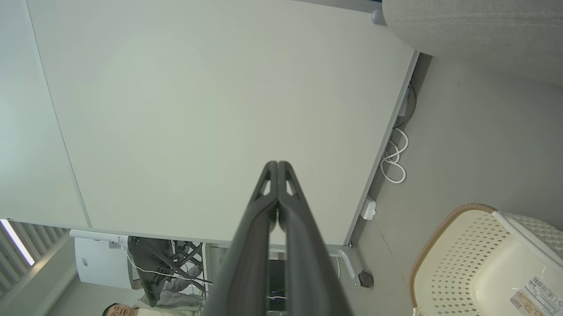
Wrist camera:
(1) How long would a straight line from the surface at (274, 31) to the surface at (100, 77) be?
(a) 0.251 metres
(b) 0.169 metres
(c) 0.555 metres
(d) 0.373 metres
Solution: c
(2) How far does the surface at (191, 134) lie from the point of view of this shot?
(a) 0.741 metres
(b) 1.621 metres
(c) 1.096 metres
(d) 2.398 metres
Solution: a
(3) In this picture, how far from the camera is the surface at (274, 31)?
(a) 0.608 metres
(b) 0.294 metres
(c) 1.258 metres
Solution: a
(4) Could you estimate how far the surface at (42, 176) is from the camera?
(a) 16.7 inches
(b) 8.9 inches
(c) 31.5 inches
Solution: c
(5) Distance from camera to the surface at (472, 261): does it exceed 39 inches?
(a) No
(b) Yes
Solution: a
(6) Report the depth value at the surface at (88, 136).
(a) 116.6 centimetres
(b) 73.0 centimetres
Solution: b
